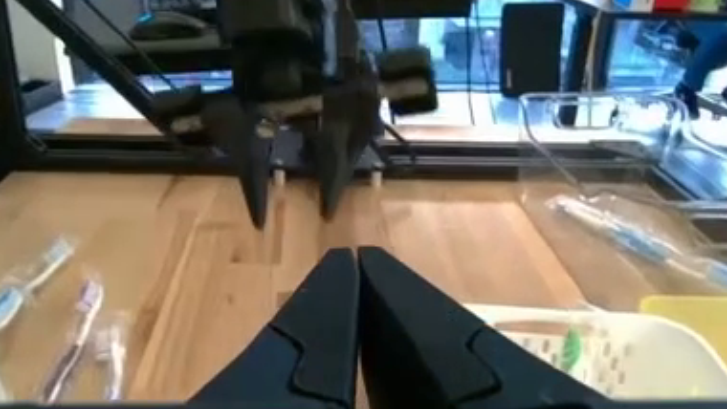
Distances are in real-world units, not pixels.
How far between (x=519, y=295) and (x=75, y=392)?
33.8cm

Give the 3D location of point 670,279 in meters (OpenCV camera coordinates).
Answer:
(0.252, 0.061, 0.543)

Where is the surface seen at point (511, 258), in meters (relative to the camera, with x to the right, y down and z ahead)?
(0.129, 0.047, 0.567)

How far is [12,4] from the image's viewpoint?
23.58 inches

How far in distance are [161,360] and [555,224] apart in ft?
1.269

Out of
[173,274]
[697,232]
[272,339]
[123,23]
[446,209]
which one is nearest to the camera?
[272,339]

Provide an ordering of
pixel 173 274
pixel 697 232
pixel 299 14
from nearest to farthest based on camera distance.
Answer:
pixel 299 14, pixel 173 274, pixel 697 232

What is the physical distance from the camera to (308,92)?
383mm

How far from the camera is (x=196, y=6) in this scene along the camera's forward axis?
42.75 inches

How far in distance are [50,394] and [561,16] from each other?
10.700ft

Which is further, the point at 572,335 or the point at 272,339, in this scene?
the point at 572,335

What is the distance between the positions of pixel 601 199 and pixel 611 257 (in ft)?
0.169

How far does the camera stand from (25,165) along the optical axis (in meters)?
0.665

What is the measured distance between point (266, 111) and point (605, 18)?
2.188 m

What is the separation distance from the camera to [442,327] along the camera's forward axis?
0.075m

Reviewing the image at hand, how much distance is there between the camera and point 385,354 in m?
0.082

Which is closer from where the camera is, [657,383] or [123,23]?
[657,383]

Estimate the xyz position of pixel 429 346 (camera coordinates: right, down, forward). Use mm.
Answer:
(7, 16, 70)

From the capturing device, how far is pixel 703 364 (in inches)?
13.15

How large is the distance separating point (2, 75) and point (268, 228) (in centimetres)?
33.5

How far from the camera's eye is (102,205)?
1.998 feet

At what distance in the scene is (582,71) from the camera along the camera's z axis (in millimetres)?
2634

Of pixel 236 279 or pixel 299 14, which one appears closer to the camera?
pixel 299 14
